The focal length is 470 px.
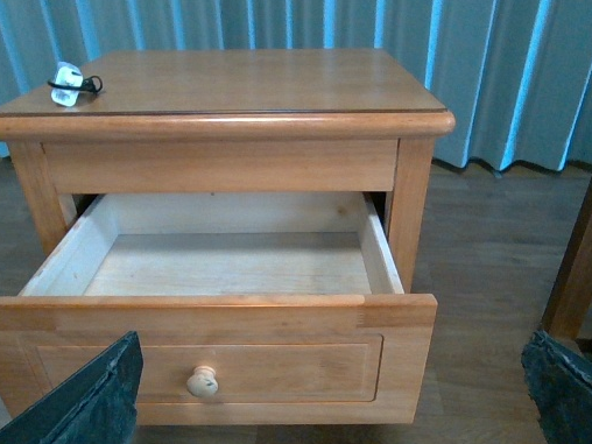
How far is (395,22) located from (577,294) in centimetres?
96.2

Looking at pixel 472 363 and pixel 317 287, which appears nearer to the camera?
pixel 317 287

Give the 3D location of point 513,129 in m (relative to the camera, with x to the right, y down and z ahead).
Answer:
(0.694, -0.294, 1.501)

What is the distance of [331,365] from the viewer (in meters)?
0.38

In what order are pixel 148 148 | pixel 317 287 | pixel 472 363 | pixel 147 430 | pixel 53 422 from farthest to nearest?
pixel 472 363 > pixel 147 430 > pixel 317 287 > pixel 148 148 > pixel 53 422

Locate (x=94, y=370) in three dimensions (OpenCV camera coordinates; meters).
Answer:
(-0.037, 0.027, 0.082)

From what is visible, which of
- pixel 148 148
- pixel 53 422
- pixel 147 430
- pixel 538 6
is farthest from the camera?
pixel 538 6

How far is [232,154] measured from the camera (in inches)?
19.28

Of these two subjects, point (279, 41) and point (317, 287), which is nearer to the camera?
point (317, 287)

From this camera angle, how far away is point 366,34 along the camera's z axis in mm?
1389

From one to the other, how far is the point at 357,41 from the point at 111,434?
1.46m

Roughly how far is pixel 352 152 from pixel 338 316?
0.655 feet

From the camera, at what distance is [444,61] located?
1432 millimetres

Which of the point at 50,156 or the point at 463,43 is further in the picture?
the point at 463,43

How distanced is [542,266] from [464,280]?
0.21 m

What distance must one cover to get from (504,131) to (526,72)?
0.18m

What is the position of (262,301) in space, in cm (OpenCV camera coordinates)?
(-2.5, 6.1, 35.3)

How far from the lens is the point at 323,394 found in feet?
1.31

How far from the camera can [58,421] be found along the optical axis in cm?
6.9

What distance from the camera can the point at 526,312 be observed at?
3.114ft

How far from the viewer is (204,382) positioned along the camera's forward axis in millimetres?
364

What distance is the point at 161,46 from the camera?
56.20 inches

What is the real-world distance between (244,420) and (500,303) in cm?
73.5
